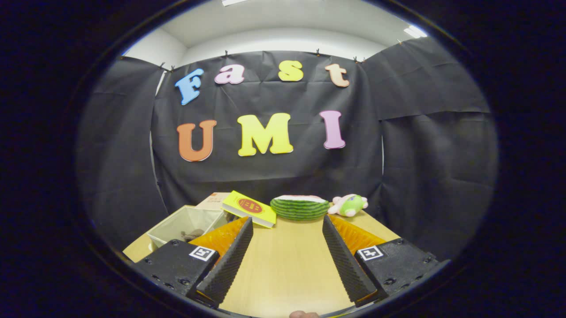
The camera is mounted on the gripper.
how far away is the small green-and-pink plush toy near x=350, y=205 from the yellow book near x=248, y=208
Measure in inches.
About 19.3 inches.
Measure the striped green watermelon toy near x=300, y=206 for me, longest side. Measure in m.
Looks like 0.287 meters.
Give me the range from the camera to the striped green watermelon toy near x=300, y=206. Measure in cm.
Around 64.7 centimeters.
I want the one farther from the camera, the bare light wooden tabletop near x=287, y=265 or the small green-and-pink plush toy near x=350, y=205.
The small green-and-pink plush toy sits farther back.
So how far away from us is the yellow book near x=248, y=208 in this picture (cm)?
About 64.5 centimeters from the camera.
